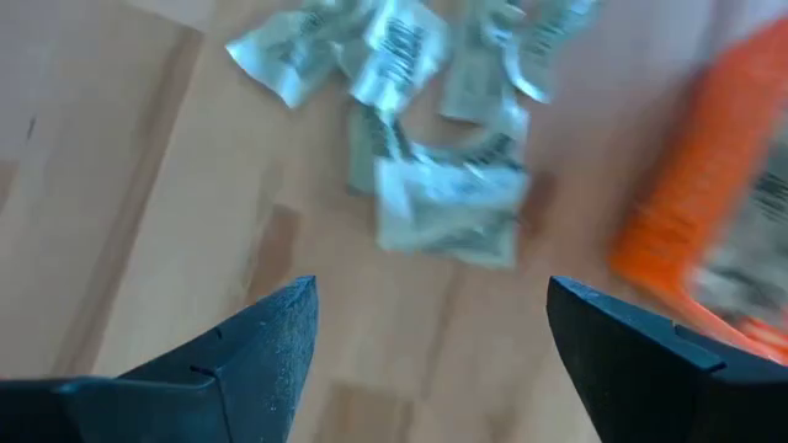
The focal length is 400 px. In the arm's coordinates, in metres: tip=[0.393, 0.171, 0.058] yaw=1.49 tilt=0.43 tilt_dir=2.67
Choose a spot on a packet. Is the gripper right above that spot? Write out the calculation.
Packet: at (406, 38)
Where the gripper would land: (398, 271)
Offset right in the picture ≈ 0.001 m
Offset up in the picture ≈ 0.095 m
Picture right, in the arm's axes = (cos(yaw), sin(yaw)) = (cos(1.49), sin(1.49)) = (0.081, 0.997)
Picture up, in the arm's axes = (-sin(yaw), cos(yaw)) = (-0.997, 0.081)
Move = offset right · picture right + offset up · picture up = 0.001 · (0.081, 0.997) + 0.095 · (-0.997, 0.081) = (-0.095, 0.009) m
Goal = tip + move = (0.393, 0.171) + (-0.095, 0.009) = (0.298, 0.180) m
Distance to move = √((-0.095)² + 0.009²) = 0.095 m
Lined up (within 0.02 m)? 0.095 ≥ 0.02, so no
